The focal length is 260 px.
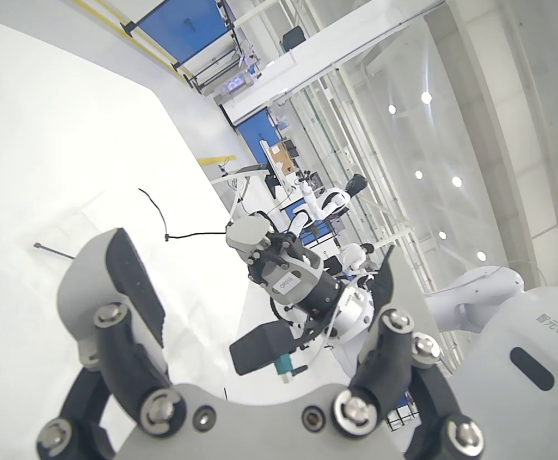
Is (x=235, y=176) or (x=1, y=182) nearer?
(x=1, y=182)

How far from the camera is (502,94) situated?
3.377m

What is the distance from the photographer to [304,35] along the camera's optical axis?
15.594 ft

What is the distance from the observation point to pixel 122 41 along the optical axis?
2.414m

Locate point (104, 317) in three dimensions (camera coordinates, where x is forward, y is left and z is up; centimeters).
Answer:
(7.0, 5.0, -2.5)

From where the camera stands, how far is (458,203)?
508.2cm

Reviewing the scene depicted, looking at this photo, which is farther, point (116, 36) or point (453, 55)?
point (453, 55)

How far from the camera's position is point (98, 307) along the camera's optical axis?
0.074 metres

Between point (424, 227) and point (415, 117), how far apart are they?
2320mm

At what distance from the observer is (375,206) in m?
5.875

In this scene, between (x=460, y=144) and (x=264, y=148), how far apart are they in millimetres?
3777

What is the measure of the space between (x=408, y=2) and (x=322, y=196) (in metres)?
2.978

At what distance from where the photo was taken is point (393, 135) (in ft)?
17.481

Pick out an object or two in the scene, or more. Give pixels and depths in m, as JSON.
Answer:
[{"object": "thin dark stick", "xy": [54, 252], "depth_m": 0.233}]

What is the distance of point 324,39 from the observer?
4195mm

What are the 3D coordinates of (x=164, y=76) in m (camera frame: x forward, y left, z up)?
(3.209, 1.460, 1.974)

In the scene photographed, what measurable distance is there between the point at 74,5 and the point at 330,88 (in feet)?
15.527
